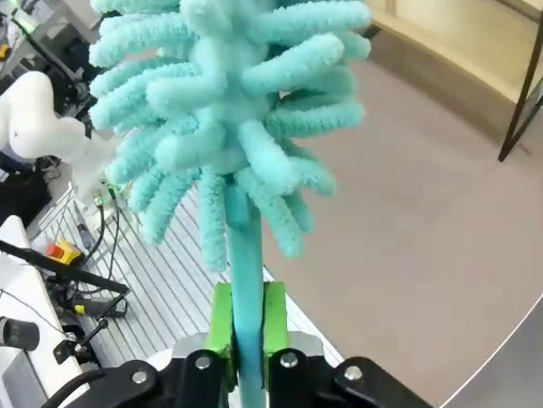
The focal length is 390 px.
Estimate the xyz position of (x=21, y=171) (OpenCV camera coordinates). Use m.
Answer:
(-1.608, -0.212, 2.131)

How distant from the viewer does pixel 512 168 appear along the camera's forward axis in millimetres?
604

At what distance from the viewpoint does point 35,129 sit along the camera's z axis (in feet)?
2.43

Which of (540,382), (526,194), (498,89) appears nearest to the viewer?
(498,89)

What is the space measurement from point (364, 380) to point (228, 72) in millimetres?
83

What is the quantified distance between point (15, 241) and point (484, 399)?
1.73 meters

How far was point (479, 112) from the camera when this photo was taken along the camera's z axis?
662 millimetres

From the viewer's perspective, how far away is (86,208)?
105.4 cm

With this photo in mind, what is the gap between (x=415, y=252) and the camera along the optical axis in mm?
617

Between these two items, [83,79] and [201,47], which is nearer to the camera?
[201,47]

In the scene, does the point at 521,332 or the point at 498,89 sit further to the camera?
the point at 521,332

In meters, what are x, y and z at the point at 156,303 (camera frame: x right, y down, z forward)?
(-0.278, 0.244, 0.895)

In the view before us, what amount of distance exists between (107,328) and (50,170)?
6.154 ft

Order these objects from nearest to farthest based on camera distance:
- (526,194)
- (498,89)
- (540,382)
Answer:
(498,89) → (526,194) → (540,382)

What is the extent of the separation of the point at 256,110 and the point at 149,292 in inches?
35.56

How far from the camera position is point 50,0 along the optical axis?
1896 millimetres

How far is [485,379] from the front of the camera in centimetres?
121.9

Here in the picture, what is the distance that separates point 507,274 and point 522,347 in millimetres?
993

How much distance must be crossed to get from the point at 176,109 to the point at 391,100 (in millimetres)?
723

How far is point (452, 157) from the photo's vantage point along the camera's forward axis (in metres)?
0.65

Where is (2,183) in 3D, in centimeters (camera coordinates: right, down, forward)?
(-163.9, -12.8, 196.3)

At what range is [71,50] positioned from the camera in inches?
92.79

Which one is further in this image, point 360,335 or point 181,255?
point 181,255
